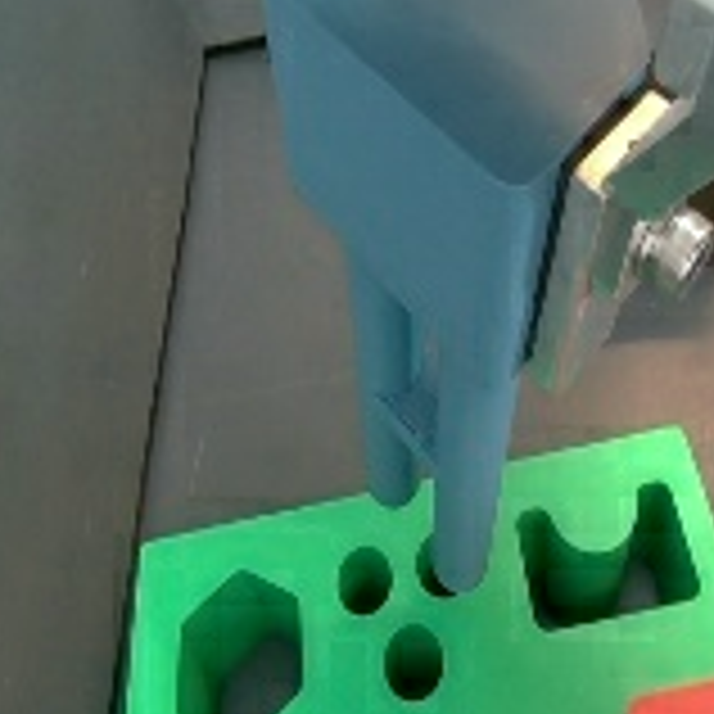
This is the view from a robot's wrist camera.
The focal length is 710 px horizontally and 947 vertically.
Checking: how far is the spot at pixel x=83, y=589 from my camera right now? Approximately 32.9 cm
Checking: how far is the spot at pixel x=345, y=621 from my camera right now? Approximately 27.1 cm
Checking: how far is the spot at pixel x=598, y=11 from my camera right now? Approximately 12.5 cm
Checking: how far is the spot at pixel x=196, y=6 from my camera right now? Approximately 54.8 cm
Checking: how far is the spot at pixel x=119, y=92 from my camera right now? Approximately 46.7 cm
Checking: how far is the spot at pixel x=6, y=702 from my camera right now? Approximately 29.0 cm
